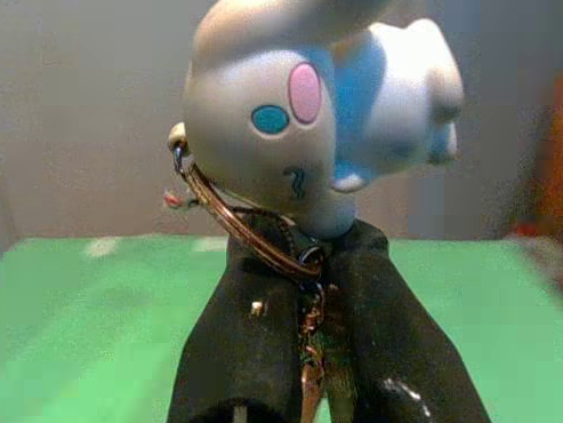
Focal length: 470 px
depth at the white rabbit charm @ <312, 81> = 0.072 metres
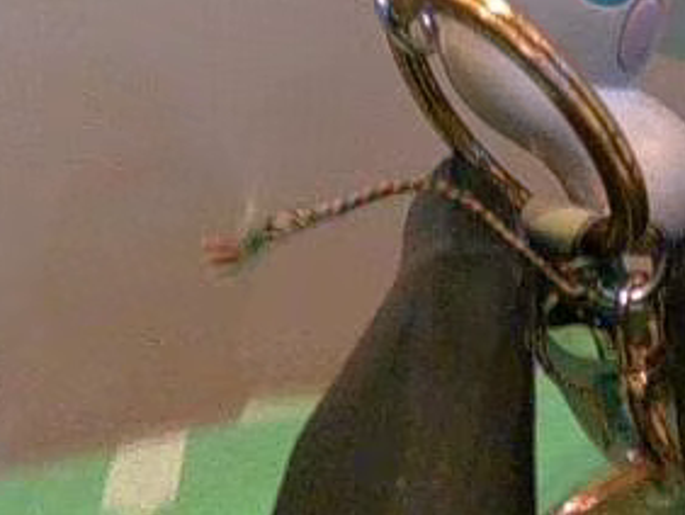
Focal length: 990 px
depth at the keychain @ <547, 95> = 0.080 metres
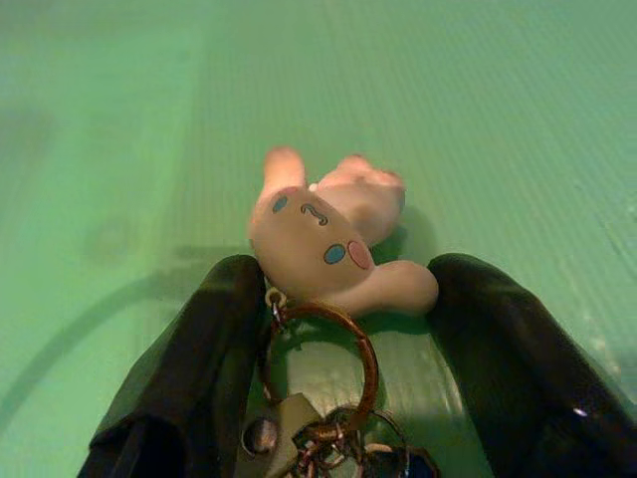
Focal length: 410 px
depth at pixel <70, 172> = 0.147 metres
